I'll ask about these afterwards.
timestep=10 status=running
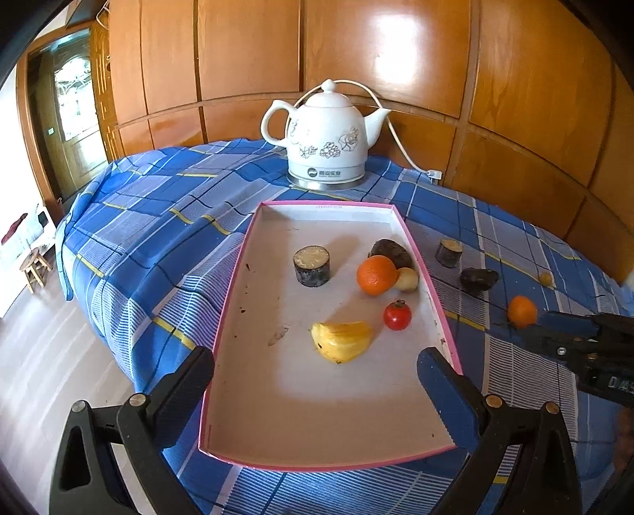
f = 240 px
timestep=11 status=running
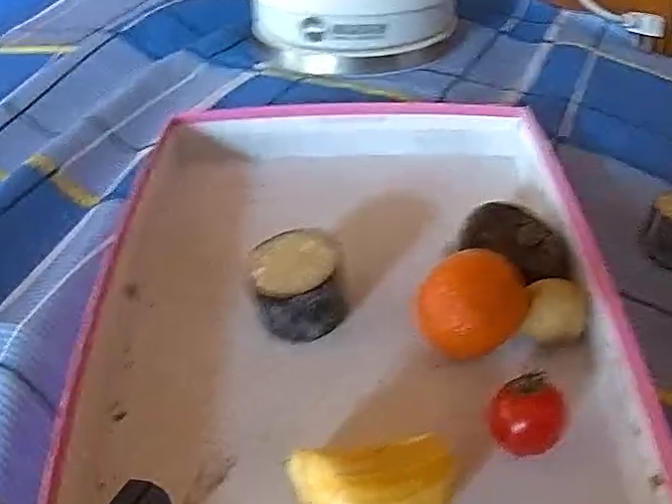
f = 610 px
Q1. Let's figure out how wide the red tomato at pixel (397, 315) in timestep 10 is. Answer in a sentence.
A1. The red tomato at pixel (397, 315) in timestep 10 has a width of 2.6 centimeters.

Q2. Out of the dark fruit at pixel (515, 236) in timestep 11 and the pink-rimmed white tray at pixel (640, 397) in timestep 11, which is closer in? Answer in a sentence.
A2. Looking at the dark fruit at pixel (515, 236) in timestep 11 and the pink-rimmed white tray at pixel (640, 397) in timestep 11, what sits nearer the lens is the pink-rimmed white tray.

